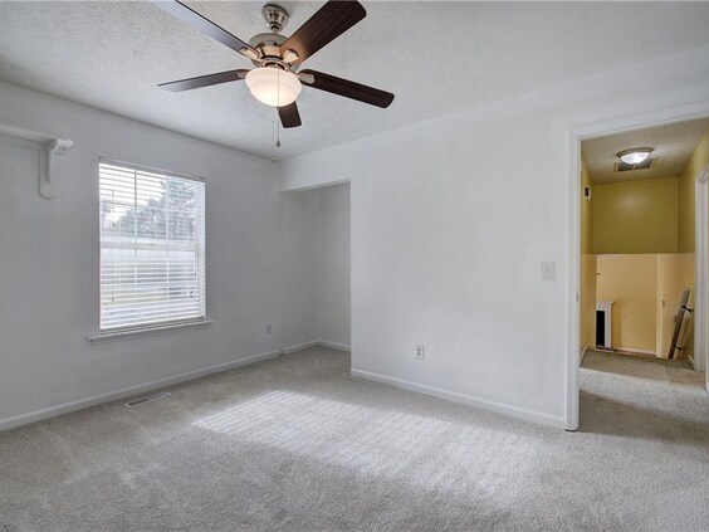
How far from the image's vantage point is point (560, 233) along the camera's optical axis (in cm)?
256

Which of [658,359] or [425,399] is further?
[658,359]

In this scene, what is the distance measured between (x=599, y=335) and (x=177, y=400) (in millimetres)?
7490

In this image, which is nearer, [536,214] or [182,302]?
[536,214]

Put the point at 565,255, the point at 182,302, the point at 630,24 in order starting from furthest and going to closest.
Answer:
the point at 182,302
the point at 565,255
the point at 630,24

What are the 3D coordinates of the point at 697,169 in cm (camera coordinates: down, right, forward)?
(-103, 363, 369)

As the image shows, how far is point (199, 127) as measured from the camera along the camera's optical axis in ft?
11.5

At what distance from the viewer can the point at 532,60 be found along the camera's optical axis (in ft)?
7.31

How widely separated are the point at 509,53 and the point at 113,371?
388cm

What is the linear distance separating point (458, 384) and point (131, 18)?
3.27 metres

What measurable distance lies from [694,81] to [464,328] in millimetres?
2198

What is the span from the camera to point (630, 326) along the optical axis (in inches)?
265

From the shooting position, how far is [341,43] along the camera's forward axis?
2.11 metres

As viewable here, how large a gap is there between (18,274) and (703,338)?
6201mm

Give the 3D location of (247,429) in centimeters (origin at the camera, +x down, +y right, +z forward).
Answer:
(117, -76, 267)

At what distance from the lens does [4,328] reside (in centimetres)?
272

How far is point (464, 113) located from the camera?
3.01m

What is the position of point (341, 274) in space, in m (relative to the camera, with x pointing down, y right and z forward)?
(0.12, -0.17, 5.08)

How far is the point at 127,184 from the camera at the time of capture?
336 centimetres

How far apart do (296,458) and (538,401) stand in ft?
5.87

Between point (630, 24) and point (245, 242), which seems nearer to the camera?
point (630, 24)

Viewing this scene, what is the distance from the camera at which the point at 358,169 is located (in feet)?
12.4

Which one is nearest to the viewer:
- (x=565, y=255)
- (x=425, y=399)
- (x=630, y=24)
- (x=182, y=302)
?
(x=630, y=24)
